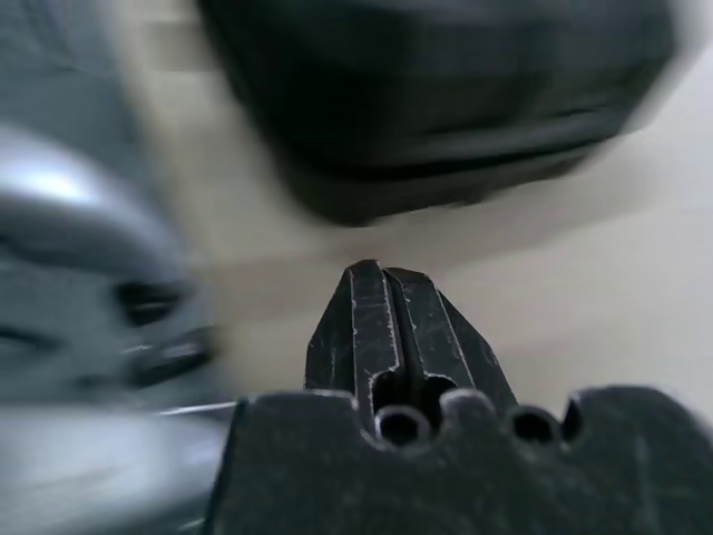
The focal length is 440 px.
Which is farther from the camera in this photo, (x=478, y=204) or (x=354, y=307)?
(x=478, y=204)

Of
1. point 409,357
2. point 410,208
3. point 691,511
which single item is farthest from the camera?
point 410,208

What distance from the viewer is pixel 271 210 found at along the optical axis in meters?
0.138

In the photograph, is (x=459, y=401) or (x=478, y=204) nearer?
(x=459, y=401)

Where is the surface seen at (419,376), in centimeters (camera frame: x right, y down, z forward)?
(0.9, 1.6, 6.4)

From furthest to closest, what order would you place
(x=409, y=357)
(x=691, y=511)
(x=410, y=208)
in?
1. (x=410, y=208)
2. (x=409, y=357)
3. (x=691, y=511)

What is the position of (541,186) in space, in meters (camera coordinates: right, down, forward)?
(0.069, -0.028, 0.161)

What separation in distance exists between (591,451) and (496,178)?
112mm

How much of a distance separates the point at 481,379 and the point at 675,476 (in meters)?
0.024

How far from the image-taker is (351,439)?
5.6cm

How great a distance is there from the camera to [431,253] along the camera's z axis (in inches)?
5.42

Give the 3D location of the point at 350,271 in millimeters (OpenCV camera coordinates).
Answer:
(-1, 2, 91)

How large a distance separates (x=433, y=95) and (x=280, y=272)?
63mm

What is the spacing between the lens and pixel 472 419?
5.9cm

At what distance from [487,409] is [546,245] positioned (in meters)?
0.102

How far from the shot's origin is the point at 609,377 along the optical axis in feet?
0.415

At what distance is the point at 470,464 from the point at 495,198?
0.117m

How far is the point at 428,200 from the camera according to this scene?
146 mm

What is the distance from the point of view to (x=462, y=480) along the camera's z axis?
0.051m

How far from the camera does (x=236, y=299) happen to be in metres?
0.119

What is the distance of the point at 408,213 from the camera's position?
0.145 metres

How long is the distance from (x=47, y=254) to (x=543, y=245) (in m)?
0.377

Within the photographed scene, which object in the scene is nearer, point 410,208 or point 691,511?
point 691,511
